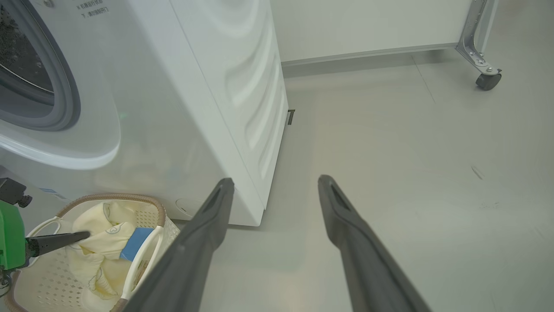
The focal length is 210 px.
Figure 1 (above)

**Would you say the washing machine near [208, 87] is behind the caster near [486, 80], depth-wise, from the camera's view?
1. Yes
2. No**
2

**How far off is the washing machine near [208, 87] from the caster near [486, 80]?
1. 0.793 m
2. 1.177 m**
1

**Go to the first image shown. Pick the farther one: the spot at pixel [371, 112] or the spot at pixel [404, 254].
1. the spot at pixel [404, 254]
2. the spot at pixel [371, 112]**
2

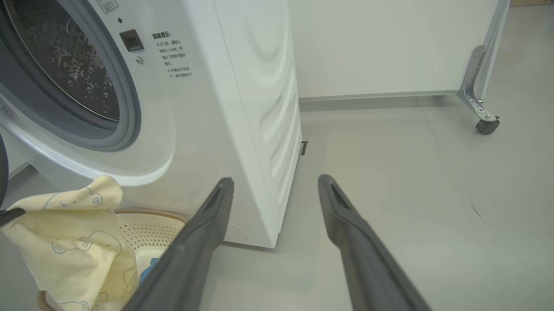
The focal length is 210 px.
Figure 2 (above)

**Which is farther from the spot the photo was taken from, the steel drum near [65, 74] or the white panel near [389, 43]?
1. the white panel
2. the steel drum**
1

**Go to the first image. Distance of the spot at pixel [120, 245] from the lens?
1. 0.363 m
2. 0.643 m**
1

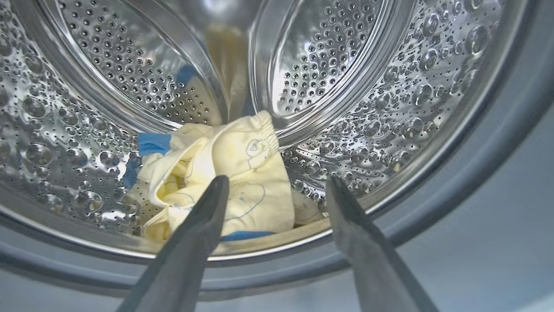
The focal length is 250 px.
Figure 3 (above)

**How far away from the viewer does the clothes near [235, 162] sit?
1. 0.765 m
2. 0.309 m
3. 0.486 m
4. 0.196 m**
2

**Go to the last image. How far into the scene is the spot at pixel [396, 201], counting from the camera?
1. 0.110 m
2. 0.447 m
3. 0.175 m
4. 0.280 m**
3

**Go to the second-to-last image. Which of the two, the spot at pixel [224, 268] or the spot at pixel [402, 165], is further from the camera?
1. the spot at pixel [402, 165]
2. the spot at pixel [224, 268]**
1

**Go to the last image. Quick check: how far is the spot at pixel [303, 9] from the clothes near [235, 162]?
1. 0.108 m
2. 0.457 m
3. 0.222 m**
3

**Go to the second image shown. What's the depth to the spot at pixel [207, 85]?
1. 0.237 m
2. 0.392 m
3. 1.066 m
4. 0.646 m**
1

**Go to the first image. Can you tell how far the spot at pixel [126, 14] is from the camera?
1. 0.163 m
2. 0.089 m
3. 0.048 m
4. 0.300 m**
1

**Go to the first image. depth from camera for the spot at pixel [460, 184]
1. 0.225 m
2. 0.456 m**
2

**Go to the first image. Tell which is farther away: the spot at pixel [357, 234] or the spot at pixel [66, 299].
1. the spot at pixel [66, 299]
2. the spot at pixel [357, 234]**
1

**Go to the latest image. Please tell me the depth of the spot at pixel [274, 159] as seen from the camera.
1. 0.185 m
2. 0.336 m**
2

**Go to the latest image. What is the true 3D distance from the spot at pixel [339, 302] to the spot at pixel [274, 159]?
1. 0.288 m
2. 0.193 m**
2

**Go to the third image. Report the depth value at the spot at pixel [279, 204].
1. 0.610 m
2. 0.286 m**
2

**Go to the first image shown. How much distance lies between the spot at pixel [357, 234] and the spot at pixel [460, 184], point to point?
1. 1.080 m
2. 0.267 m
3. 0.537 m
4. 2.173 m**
3

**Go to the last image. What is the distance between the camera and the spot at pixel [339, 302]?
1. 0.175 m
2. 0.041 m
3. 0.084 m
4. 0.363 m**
1

